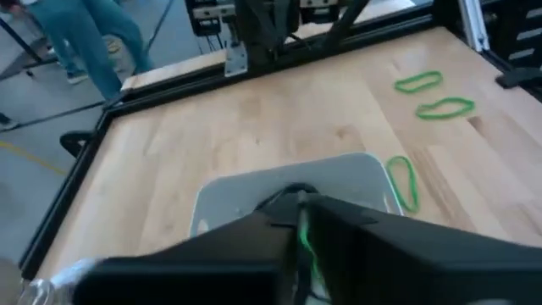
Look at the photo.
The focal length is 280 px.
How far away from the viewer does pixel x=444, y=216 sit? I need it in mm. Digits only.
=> 291
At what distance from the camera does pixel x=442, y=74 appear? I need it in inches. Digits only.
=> 17.0
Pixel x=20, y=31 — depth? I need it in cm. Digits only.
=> 337.5
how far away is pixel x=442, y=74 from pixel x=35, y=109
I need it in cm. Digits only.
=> 361.1
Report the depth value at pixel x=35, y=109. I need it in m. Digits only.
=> 2.787
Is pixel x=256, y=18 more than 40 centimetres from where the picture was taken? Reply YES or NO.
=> NO.
